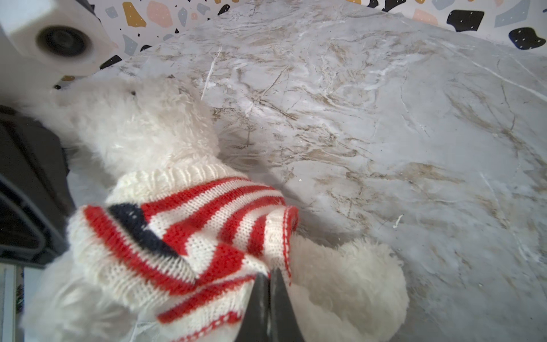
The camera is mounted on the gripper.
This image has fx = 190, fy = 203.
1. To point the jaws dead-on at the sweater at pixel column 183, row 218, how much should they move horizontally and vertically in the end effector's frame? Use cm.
4.3 cm left; 2.1 cm up.
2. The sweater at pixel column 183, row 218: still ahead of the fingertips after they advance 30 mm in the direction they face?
No.
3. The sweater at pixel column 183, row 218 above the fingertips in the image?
Yes.
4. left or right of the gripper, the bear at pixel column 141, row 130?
Left.
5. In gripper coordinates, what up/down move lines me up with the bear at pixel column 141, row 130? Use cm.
4.9 cm up.
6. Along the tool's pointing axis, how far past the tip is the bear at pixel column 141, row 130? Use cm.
7.3 cm.
